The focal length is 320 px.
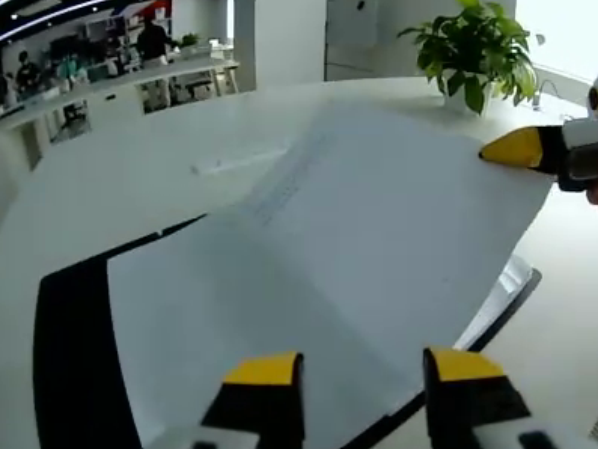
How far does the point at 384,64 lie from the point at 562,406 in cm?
341.7

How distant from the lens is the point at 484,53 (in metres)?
0.587

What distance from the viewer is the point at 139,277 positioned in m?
0.305

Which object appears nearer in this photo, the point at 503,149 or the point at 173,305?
the point at 503,149

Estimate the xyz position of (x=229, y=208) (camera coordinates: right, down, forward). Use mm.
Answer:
(-86, -19, 384)

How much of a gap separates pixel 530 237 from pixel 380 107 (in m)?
0.610

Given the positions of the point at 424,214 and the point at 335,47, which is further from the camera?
the point at 335,47

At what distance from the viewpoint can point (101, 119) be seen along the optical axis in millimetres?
1867

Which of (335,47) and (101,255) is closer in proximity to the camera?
(101,255)

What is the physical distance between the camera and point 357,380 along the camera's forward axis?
19.6cm

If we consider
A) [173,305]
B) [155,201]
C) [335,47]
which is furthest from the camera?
[335,47]

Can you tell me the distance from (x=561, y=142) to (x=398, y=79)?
1259 millimetres

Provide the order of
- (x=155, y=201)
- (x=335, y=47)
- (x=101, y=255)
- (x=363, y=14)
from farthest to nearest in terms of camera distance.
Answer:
(x=335, y=47) > (x=363, y=14) > (x=155, y=201) > (x=101, y=255)

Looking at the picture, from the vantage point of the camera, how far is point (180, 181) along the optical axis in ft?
1.593

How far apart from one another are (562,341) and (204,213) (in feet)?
1.388

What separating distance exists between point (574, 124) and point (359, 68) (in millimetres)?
3610

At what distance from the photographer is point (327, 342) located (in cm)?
22.4

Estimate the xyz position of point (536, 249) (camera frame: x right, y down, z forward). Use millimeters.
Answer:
(270, 33, 290)

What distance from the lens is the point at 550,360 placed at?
17.9 cm

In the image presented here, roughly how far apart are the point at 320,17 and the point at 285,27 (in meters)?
0.383

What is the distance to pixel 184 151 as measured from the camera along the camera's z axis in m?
0.599

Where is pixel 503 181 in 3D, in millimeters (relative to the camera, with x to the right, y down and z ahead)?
(147, -30, 194)

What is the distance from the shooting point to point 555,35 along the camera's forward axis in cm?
140.4
